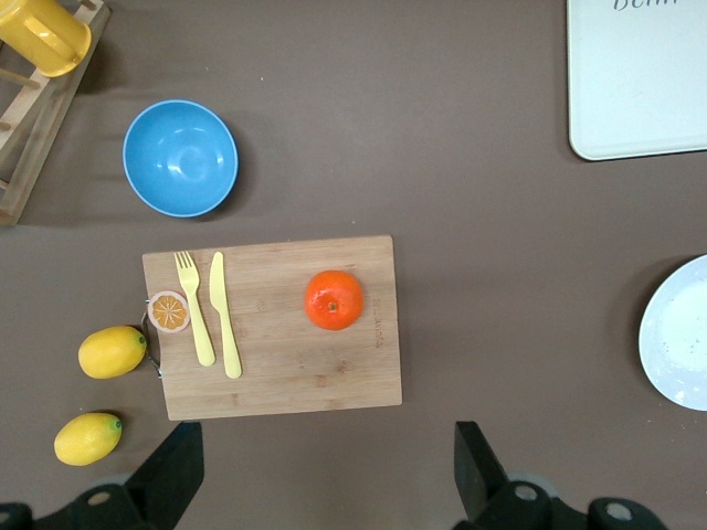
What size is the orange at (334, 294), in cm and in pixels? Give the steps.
Physical size ≈ 7.2 cm
Edges: (334, 271), (334, 329)
Apparent size = 329 - 271 = 58 px
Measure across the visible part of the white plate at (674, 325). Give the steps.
Physical size ≈ 17.9 cm
Edges: (672, 274), (672, 400)
Apparent size = 400 - 274 = 126 px
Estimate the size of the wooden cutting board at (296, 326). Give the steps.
Physical size ≈ 32.4 cm
Edges: (158, 336), (397, 320)
Apparent size = √((397 - 158)² + (336 - 320)²) = 240 px
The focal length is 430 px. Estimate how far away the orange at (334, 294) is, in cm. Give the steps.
Distance from the camera = focal length × physical size / apparent size = 430 × 7.2 / 58 = 53.4 cm
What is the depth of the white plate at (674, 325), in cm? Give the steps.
Distance from the camera = focal length × physical size / apparent size = 430 × 17.9 / 126 = 61.1 cm
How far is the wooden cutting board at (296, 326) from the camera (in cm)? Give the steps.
Distance from the camera = focal length × physical size / apparent size = 430 × 32.4 / 240 = 58.0 cm
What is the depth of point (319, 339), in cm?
58.0
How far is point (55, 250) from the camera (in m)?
0.571
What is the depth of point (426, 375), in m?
0.602
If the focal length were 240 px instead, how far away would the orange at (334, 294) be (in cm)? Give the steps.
Distance from the camera = focal length × physical size / apparent size = 240 × 7.2 / 58 = 29.8 cm
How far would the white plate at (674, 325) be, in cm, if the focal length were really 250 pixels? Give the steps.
Distance from the camera = focal length × physical size / apparent size = 250 × 17.9 / 126 = 35.5 cm
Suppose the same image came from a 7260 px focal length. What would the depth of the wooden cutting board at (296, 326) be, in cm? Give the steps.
Distance from the camera = focal length × physical size / apparent size = 7260 × 32.4 / 240 = 980.1 cm
